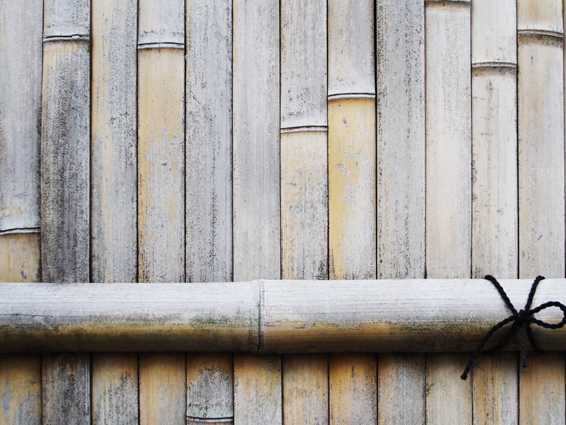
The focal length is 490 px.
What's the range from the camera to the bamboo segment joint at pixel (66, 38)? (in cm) approximately 47.3 centimeters
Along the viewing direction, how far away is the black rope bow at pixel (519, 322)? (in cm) approximately 43.8 centimeters
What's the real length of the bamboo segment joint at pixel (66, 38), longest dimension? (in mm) approximately 45 millimeters
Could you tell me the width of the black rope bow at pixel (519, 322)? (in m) approximately 0.109 meters
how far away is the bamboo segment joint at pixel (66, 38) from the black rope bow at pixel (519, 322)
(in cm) approximately 50.5 centimeters
